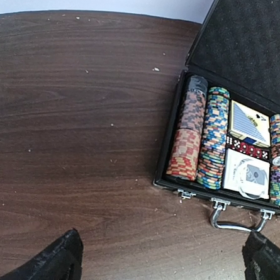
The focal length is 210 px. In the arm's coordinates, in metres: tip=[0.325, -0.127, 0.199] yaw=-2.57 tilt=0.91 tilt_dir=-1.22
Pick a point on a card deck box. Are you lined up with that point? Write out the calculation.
Card deck box: pixel (246, 173)
Going straight down, the gripper lands at: (122, 235)
Error right in the image ≈ 0.183 m
Error up in the image ≈ 0.092 m
Image right, in the arm's axes = (cos(yaw), sin(yaw)) = (cos(-2.57), sin(-2.57)) = (-0.841, -0.541)
Image up, in the arm's axes = (-sin(yaw), cos(yaw)) = (0.541, -0.841)
Move = error right * image right + error up * image up = 0.183 * (-0.841, -0.541) + 0.092 * (0.541, -0.841) = (-0.104, -0.176) m
Target = tip + move = (0.325, -0.127) + (-0.104, -0.176) = (0.221, -0.303) m
Length of the move = sqrt((-0.104)^2 + (-0.176)^2) = 0.204 m
Lined up (within 0.02 m)? 0.204 >= 0.02, so no
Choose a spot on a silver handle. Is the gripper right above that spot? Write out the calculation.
Silver handle: pixel (233, 227)
Going straight down, the gripper lands at: (122, 235)
Error right in the image ≈ 0.168 m
Error up in the image ≈ 0.010 m
Image right, in the arm's axes = (cos(yaw), sin(yaw)) = (cos(-2.57), sin(-2.57)) = (-0.841, -0.541)
Image up, in the arm's axes = (-sin(yaw), cos(yaw)) = (0.541, -0.841)
Move = error right * image right + error up * image up = 0.168 * (-0.841, -0.541) + 0.010 * (0.541, -0.841) = (-0.136, -0.099) m
Target = tip + move = (0.325, -0.127) + (-0.136, -0.099) = (0.189, -0.226) m
Length of the move = sqrt((-0.136)^2 + (-0.099)^2) = 0.168 m
Lined up (within 0.02 m)? 0.168 >= 0.02, so no
